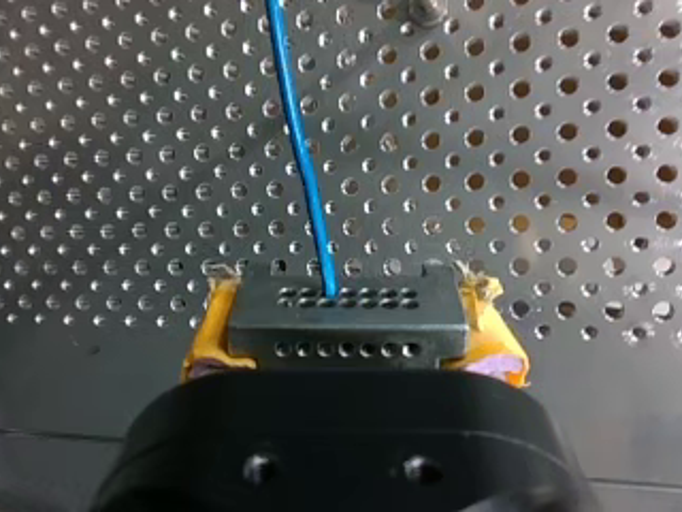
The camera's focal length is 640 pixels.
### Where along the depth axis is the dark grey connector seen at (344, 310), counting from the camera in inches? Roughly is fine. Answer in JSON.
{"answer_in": 4}

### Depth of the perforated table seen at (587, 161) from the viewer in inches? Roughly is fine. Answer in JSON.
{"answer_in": 11}

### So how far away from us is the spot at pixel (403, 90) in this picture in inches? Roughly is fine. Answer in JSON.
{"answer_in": 12}

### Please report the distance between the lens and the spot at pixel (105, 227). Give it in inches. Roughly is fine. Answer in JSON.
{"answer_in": 14}

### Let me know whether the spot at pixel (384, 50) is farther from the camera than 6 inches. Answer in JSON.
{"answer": true}

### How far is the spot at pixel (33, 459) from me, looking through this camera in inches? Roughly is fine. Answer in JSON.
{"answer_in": 15}

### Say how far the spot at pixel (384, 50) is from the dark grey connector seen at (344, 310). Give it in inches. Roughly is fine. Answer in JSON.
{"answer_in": 9}

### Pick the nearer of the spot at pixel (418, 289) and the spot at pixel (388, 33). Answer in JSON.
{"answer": "spot at pixel (418, 289)"}

